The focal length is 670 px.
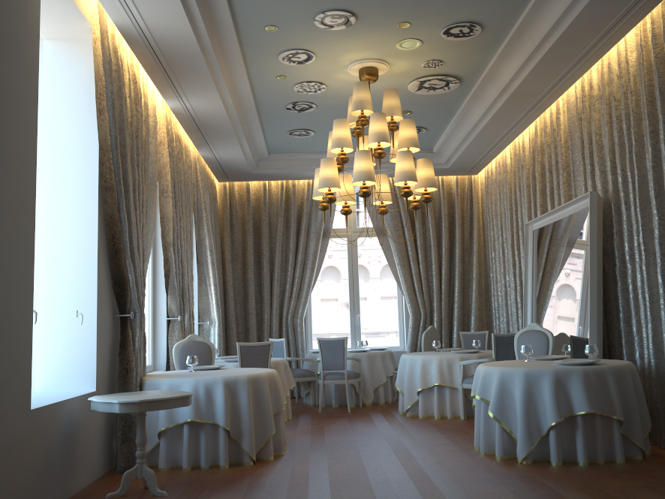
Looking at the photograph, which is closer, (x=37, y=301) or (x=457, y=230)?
(x=37, y=301)

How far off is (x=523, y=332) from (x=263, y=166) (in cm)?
587

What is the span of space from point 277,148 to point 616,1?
21.3ft

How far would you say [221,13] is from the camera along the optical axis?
6.33 meters

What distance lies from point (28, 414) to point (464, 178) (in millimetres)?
9974

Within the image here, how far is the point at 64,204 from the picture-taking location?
6.10 meters

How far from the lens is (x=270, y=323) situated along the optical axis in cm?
1230

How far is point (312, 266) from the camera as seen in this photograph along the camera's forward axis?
12366 millimetres

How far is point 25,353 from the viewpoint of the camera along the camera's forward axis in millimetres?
4488

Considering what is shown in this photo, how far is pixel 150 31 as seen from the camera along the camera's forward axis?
620 cm

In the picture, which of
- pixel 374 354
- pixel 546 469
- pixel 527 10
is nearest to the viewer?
pixel 546 469

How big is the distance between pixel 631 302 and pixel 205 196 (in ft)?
21.8

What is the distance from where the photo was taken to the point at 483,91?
28.7ft

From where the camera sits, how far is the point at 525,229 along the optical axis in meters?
9.42

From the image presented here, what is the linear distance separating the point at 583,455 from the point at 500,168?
6679 millimetres

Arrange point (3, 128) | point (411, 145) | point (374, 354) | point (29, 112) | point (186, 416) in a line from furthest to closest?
1. point (374, 354)
2. point (411, 145)
3. point (186, 416)
4. point (29, 112)
5. point (3, 128)

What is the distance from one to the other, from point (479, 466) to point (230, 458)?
231cm

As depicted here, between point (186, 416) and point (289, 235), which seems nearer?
point (186, 416)

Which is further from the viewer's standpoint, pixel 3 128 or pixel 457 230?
pixel 457 230

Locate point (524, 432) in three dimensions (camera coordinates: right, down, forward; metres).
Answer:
(1.70, 1.63, 5.94)

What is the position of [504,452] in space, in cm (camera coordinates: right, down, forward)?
(158, 186, 613)

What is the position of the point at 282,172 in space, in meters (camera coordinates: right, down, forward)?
(-0.90, -1.40, 12.00)

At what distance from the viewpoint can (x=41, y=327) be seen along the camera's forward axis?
19.6 feet
